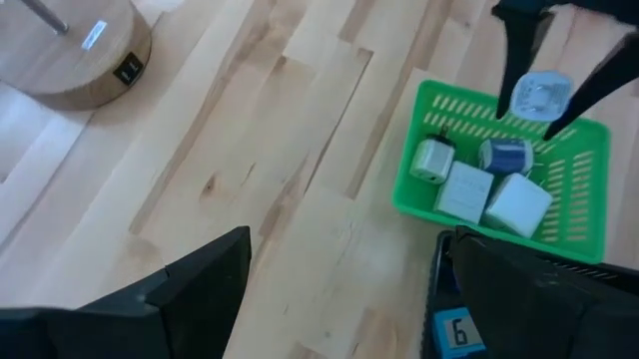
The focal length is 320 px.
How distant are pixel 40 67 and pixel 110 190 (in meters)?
0.13

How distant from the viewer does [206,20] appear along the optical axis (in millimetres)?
350

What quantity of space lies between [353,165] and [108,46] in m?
0.26

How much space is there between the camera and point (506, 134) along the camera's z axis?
0.29m

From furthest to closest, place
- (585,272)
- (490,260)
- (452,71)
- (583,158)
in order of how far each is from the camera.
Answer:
1. (452,71)
2. (583,158)
3. (585,272)
4. (490,260)

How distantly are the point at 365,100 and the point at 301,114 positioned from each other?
0.07 metres

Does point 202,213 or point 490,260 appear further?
point 202,213

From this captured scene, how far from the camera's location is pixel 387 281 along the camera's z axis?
0.900ft

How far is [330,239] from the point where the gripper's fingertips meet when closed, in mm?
177

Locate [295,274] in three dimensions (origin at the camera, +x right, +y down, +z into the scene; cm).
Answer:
(-2.3, 7.9, 27.6)

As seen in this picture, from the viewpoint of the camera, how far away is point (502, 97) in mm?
227

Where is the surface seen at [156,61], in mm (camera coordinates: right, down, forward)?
(-174, -127, 336)

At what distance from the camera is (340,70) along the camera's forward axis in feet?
1.09

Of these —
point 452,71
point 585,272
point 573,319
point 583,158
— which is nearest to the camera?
point 573,319

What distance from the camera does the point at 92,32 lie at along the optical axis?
0.31 meters

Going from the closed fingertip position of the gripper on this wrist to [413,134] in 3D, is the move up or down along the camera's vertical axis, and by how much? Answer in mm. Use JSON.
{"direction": "up", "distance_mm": 57}

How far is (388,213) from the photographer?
0.952 ft

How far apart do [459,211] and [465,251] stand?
7.21 inches

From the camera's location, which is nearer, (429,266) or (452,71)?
(429,266)

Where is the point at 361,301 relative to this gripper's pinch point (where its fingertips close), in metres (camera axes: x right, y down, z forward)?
(0.023, 0.081, 0.161)

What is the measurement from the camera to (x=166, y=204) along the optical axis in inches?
11.57

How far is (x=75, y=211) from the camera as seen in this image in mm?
293

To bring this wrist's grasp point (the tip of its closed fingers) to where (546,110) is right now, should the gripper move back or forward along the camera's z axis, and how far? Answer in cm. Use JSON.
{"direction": "forward", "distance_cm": 9.0}

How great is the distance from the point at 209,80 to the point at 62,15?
149mm

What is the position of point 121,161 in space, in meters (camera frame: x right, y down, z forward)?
(-0.192, -0.021, 0.306)

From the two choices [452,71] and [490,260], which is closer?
[490,260]

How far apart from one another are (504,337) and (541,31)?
204mm
